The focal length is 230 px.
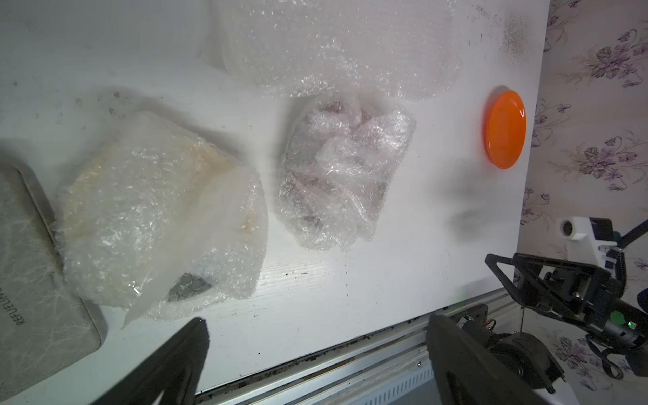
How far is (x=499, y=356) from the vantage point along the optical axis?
40.3 cm

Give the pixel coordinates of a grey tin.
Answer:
[32, 280]

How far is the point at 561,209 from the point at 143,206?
865 mm

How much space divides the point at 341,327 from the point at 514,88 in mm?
593

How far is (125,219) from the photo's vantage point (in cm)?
17.4

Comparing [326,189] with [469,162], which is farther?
[469,162]

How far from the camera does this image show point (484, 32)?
0.428m

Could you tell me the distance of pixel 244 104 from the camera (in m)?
0.252

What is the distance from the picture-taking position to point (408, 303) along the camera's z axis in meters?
0.414

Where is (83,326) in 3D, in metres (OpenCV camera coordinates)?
(-0.201, 0.101, 0.191)

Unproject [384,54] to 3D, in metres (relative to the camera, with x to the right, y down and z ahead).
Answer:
(0.093, -0.197, 0.329)

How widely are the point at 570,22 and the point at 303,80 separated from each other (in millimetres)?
740

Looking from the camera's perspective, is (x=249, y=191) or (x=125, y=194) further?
(x=249, y=191)

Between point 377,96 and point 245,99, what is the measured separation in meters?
0.187

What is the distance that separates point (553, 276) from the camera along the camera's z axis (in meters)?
0.301

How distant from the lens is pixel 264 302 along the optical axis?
11.37 inches

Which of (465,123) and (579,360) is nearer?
(465,123)

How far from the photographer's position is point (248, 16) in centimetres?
24.5

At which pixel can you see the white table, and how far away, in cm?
[403, 262], 39.5 cm
